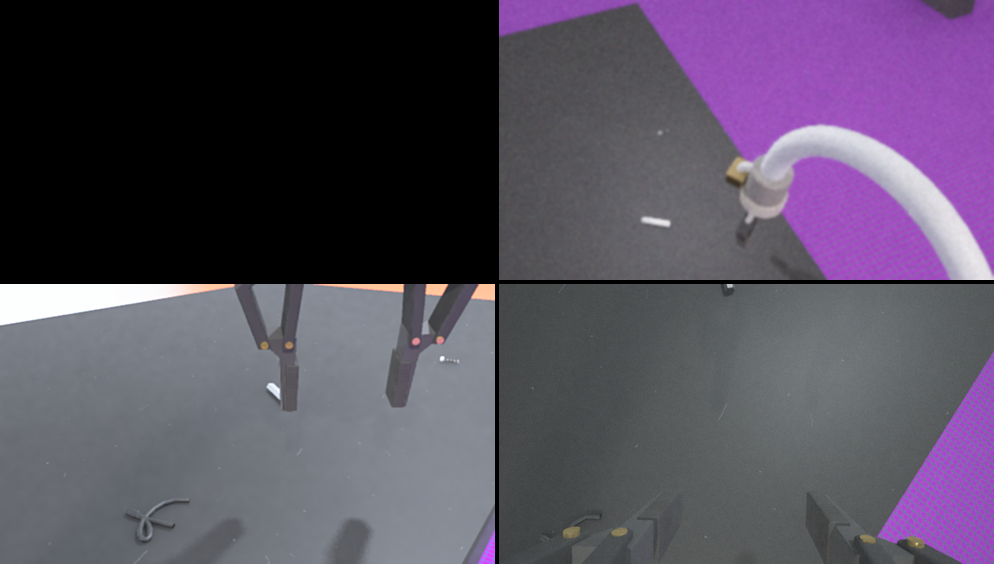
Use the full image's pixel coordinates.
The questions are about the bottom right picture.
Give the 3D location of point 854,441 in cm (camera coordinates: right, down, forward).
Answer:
(8.9, 1.4, 21.0)

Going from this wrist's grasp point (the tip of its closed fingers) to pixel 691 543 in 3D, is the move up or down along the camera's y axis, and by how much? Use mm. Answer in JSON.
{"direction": "down", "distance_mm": 46}

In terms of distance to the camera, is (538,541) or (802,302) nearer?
(538,541)

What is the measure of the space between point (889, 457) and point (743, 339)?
6.28 inches

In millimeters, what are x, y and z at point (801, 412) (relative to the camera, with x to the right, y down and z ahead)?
(46, -10, 213)

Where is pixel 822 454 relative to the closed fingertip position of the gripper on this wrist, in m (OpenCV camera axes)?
(0.063, -0.019, 0.076)

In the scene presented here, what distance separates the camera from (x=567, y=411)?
206 millimetres

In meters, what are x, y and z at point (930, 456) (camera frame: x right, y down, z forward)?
(0.823, 0.145, 1.135)

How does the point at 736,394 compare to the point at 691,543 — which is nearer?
the point at 691,543

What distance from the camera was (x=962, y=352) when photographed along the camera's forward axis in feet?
0.757

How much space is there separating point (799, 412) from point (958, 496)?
1.294m

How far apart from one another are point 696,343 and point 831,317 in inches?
4.95

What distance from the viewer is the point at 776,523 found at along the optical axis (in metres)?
0.195

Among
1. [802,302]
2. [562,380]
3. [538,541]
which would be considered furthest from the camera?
[802,302]

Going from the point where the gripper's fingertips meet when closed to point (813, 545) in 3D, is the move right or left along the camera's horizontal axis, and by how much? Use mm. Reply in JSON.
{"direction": "right", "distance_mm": 52}

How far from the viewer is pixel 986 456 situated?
3.758 feet

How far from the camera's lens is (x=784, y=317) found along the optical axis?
231 mm

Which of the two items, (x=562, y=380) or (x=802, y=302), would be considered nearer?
(x=562, y=380)

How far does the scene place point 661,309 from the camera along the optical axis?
0.748 ft

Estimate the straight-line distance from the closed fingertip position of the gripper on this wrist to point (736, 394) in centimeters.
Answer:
10.8

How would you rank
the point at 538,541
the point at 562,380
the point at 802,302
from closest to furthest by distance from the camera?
the point at 538,541
the point at 562,380
the point at 802,302

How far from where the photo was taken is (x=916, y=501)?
3.587ft

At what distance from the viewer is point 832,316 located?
23.3 cm

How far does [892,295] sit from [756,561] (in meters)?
0.265

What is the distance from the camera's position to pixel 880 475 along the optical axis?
20.5 centimetres

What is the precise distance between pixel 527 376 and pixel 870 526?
30.3 centimetres

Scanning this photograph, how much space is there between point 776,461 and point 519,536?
0.200m
